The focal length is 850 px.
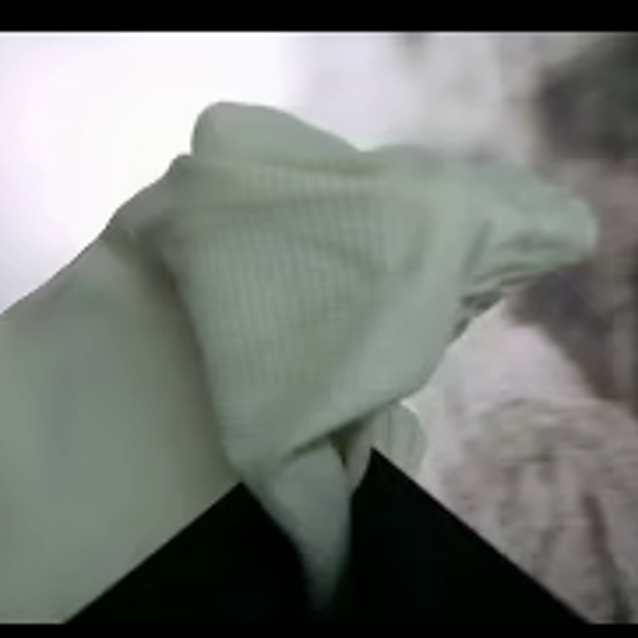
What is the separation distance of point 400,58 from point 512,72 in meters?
0.039

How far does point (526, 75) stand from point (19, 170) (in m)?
0.187

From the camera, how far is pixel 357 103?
302 millimetres

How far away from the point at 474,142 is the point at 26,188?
0.164 m

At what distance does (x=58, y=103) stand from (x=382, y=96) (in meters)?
0.118

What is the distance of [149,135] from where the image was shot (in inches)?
12.09

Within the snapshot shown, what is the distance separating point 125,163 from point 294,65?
0.070 m

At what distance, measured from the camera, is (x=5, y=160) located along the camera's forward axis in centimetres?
31.4

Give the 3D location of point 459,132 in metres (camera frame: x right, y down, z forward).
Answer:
(0.049, -0.066, 0.300)

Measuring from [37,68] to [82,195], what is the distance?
0.048 m

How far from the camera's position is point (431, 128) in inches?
11.85

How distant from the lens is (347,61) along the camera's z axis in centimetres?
30.0

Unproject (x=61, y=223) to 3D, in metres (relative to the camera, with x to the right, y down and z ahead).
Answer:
(-0.096, -0.036, 0.316)

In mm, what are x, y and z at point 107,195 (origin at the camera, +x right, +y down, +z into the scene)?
(-77, -45, 309)

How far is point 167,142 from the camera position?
306 millimetres

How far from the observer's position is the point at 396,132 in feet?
0.991

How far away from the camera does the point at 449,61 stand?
0.299 metres

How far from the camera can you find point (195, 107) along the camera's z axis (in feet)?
1.000
